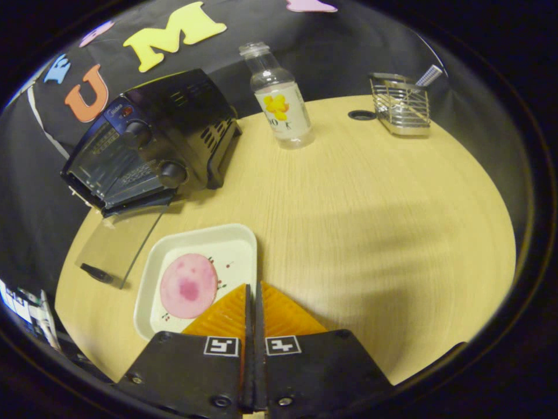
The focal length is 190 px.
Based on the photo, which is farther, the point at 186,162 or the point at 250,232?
the point at 186,162

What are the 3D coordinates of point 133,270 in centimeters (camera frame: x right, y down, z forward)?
(-21.9, 10.8, 20.4)

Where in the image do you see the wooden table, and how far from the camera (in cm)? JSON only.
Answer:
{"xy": [371, 198], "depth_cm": 18.3}

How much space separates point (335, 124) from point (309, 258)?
276mm

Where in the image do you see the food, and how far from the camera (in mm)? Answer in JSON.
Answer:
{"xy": [189, 285], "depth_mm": 157}

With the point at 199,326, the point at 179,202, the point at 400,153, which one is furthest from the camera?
the point at 179,202

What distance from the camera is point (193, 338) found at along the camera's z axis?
0.057 metres

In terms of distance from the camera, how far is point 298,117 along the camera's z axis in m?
0.236

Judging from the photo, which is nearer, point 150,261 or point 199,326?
point 199,326

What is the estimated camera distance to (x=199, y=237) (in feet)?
0.617

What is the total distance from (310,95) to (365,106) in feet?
0.700

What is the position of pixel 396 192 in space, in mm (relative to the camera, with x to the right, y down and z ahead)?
(135, -22, 179)

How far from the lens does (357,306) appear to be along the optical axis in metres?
0.120

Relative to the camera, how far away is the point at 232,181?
26.6 cm

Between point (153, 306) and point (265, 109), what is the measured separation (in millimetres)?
320

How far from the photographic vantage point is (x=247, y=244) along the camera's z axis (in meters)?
0.181

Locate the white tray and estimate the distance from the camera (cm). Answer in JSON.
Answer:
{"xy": [203, 244], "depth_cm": 19.4}

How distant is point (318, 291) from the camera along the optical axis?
13.8 cm

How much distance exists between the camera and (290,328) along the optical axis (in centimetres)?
8.2

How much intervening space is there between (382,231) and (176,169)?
0.239m
